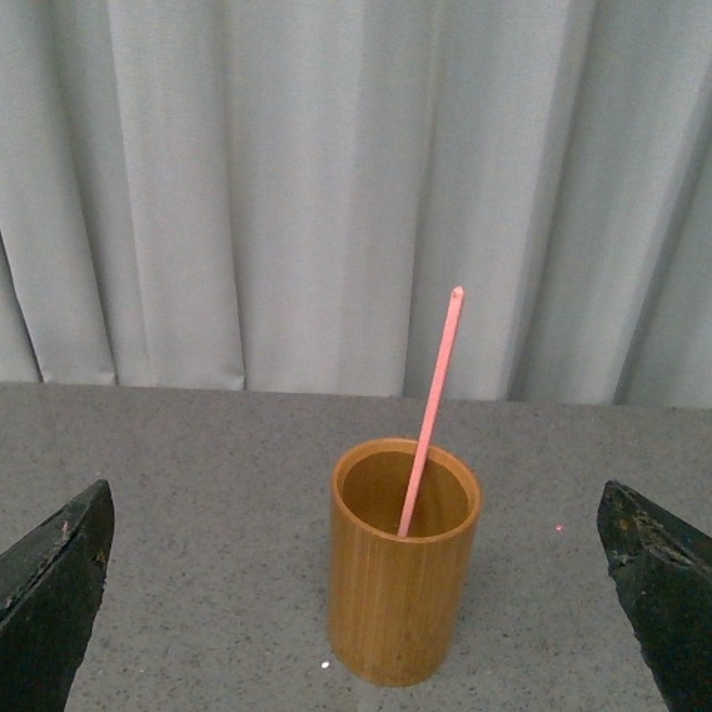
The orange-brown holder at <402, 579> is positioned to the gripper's right.
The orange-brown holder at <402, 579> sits 30.9 cm from the camera.
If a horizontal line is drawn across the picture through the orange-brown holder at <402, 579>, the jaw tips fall above it.
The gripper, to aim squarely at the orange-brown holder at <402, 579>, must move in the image down.
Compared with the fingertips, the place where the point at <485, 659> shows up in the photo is lower.
